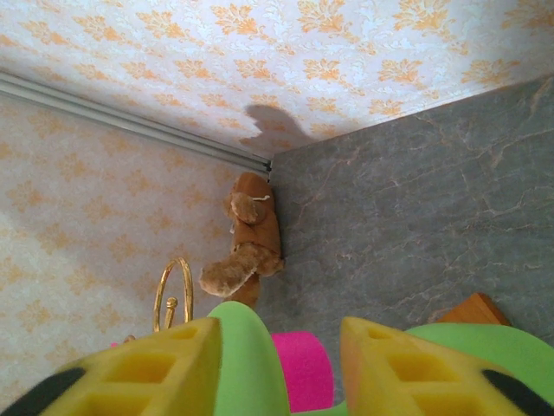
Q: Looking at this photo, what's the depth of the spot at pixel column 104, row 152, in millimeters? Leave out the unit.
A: 694
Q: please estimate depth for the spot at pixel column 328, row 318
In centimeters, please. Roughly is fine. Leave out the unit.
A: 55
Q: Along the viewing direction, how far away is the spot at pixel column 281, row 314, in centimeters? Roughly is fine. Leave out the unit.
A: 66
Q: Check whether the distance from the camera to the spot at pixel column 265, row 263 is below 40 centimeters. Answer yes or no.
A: no
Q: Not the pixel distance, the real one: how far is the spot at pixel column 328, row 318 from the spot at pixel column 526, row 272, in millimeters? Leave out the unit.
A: 299
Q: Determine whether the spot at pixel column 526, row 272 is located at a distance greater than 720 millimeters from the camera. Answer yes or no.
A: no
